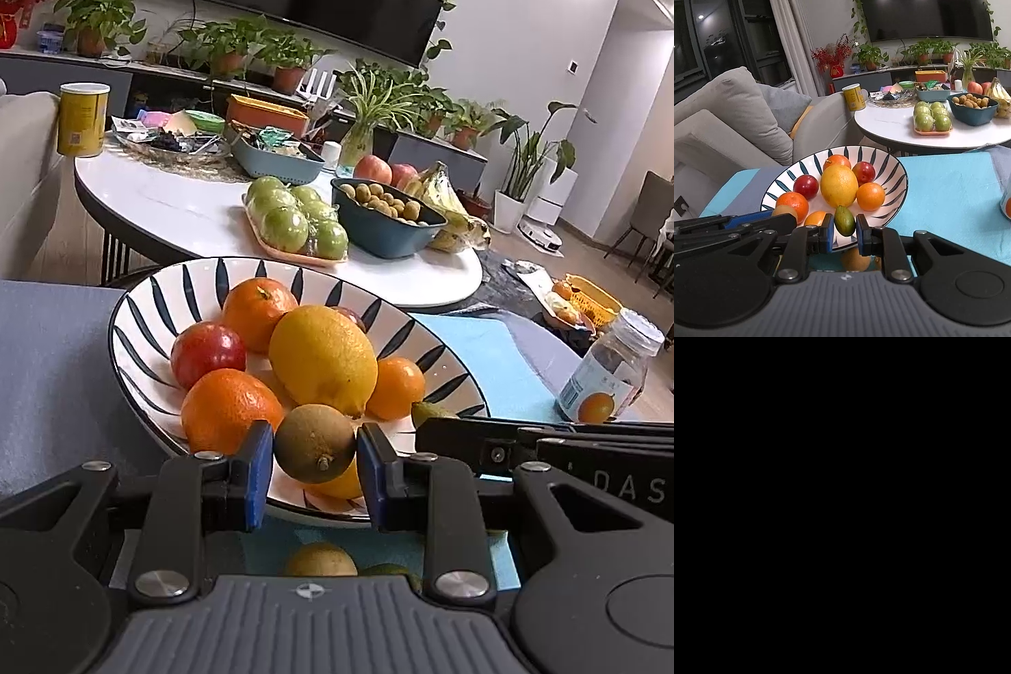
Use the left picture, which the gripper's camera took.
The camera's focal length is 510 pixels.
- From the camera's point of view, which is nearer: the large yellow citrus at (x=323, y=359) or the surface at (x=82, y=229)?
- The large yellow citrus at (x=323, y=359)
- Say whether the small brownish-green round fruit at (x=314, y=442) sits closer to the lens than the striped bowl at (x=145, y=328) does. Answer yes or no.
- Yes
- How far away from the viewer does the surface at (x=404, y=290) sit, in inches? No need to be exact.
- 29 in
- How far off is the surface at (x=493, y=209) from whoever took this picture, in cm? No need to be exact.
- 330 cm
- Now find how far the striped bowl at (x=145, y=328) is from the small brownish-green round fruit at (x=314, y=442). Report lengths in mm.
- 118 mm
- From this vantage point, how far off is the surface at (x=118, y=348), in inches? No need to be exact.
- 8 in
